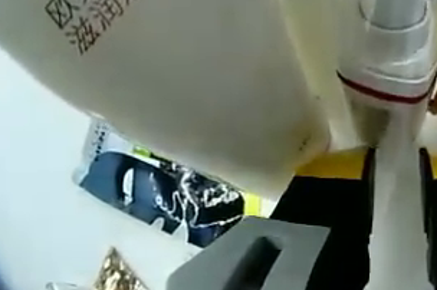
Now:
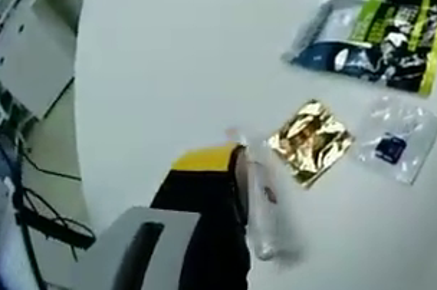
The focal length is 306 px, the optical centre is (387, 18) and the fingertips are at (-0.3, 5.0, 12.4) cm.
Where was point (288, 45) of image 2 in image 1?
[77, 157]
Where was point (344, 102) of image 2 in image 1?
[144, 259]
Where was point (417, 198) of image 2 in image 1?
out of view
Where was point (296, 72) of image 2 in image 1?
[89, 202]
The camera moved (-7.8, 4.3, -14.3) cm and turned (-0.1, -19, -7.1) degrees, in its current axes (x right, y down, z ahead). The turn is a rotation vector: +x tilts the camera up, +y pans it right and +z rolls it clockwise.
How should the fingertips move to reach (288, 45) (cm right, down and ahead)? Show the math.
Match in image 1: (77, 157)
Lens distortion: too large to triangulate
Depth by eye: about 32.9 cm
Right of the camera: about -11.1 cm
Down from the camera: about 3.0 cm
Offset = (right, down, depth) - fingertips = (-11.1, 3.0, 32.9) - (-0.3, 5.0, 12.4) = (-10.8, -2.0, 20.5) cm
Is that point where the fingertips would close? no
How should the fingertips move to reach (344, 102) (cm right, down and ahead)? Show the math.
Match in image 1: (144, 259)
Lens distortion: too large to triangulate
Depth by eye: about 27.1 cm
Right of the camera: about -4.0 cm
Down from the camera: about 7.8 cm
Offset = (right, down, depth) - fingertips = (-4.0, 7.8, 27.1) - (-0.3, 5.0, 12.4) = (-3.7, 2.8, 14.7) cm
Is that point where the fingertips would close? no
